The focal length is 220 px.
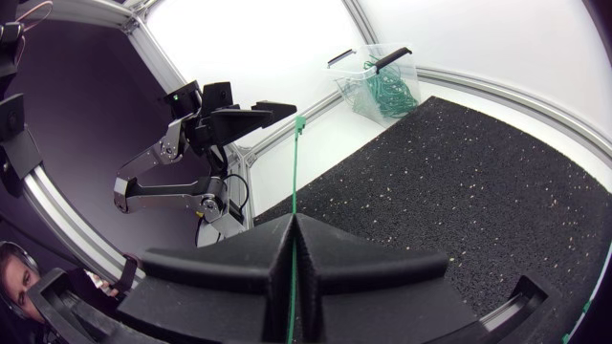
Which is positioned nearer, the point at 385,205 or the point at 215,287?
the point at 215,287

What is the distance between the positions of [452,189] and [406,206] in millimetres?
87

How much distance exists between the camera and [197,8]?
58.7 cm

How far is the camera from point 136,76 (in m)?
2.04

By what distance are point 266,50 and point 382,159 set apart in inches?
22.53

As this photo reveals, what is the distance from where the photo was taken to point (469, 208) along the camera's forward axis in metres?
0.25

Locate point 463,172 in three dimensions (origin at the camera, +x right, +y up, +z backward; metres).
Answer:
(0.289, -0.020, -0.297)

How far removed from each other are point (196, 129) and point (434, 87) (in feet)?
2.15

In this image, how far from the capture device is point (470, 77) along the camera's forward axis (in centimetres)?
42.0

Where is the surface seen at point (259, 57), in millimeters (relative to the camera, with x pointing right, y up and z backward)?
(-138, 381, -730)

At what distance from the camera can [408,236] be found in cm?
28.4

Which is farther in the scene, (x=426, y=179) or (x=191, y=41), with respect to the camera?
(x=191, y=41)

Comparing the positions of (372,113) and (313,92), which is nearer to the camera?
(372,113)

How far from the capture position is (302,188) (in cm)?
52.1

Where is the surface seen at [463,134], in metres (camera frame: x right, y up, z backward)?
(0.344, 0.056, -0.352)

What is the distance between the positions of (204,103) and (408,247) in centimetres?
39.0

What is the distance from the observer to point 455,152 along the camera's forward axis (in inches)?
13.21

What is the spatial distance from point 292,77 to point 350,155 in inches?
17.06

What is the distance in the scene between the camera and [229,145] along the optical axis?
789mm

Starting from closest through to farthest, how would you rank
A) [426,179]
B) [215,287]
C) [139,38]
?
1. [215,287]
2. [426,179]
3. [139,38]

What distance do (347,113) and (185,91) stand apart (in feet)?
1.79

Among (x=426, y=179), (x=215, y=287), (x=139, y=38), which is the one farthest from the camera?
(x=139, y=38)

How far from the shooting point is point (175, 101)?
31.2 centimetres
